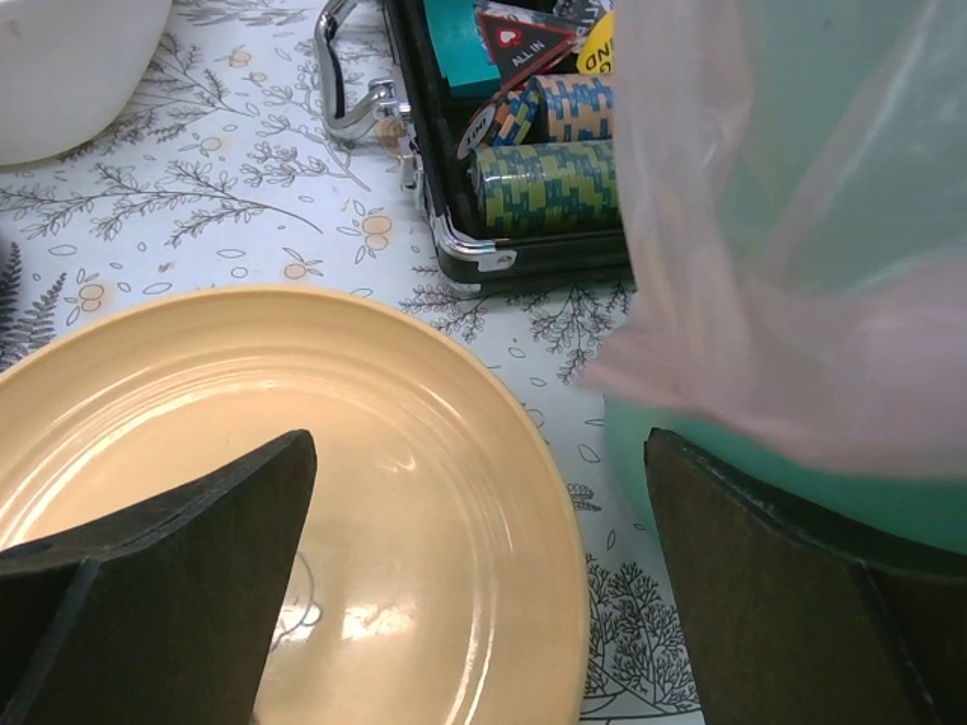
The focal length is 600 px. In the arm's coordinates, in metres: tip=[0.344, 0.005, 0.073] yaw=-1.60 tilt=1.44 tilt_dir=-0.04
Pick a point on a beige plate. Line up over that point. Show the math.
Beige plate: pixel (434, 610)
Spot straight below the gripper: (465, 513)
Offset right in the image ≈ -0.009 m
Offset up in the image ≈ -0.029 m
Image right, in the arm's axes = (cos(yaw), sin(yaw)) = (cos(-1.60), sin(-1.60)) = (-0.029, -1.000)
Image up, in the arm's axes = (-sin(yaw), cos(yaw)) = (1.000, -0.029)
Move = offset right × image right + offset up × image up = -0.009 × (-0.029, -1.000) + (-0.029) × (1.000, -0.029) = (-0.029, 0.010) m
Goal = tip + move = (0.344, 0.005) + (-0.029, 0.010) = (0.315, 0.015) m
Length of the move = √((-0.029)² + 0.010²) = 0.031 m
Lined up to begin with (within 0.02 m)? 0.031 ≥ 0.02, so no
